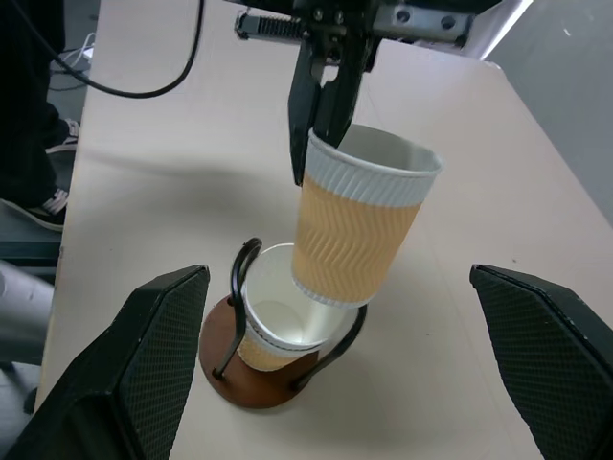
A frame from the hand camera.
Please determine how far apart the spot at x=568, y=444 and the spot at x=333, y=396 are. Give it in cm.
27.9 centimeters

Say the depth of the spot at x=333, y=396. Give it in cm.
32.5 centimeters

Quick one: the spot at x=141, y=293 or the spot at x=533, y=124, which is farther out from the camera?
the spot at x=533, y=124

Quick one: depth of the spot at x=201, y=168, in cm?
41.6 centimeters

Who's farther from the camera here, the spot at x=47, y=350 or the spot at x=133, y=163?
the spot at x=133, y=163

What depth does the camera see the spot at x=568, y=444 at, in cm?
6.8 centimeters

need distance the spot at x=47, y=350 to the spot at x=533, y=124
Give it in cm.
85.6 centimeters

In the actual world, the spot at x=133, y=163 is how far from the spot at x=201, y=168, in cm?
7.0 centimeters

